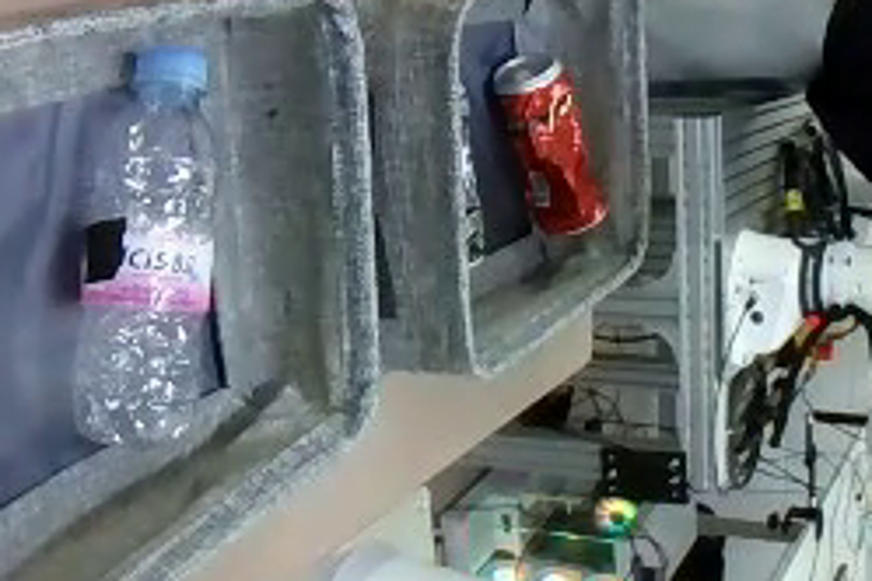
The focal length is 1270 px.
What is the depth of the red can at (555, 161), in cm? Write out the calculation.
Real span ≈ 13.2 cm
Edge pixels: (524, 58), (577, 233)
Span in the image = √((577 - 524)² + (233 - 58)²) = 183 px
Depth = focal length · real span / span in the image = 1270 · 13.2 / 183 = 91.6 cm
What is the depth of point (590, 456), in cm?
216.3
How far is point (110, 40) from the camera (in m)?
0.494
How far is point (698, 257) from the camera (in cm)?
192.2
